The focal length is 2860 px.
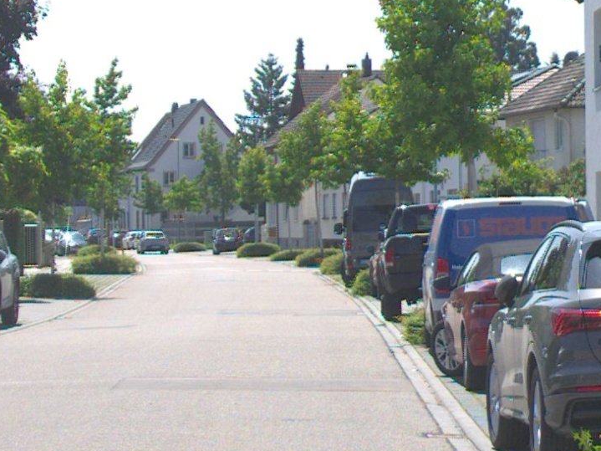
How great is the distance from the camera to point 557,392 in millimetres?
17932

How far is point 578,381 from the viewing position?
55.5 feet

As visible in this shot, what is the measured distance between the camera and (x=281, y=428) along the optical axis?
913 inches

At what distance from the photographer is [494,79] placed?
3810 cm

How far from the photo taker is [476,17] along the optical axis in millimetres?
38665

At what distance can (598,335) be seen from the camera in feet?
55.8

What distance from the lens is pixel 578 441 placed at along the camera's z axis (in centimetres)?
1723

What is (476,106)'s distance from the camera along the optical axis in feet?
128
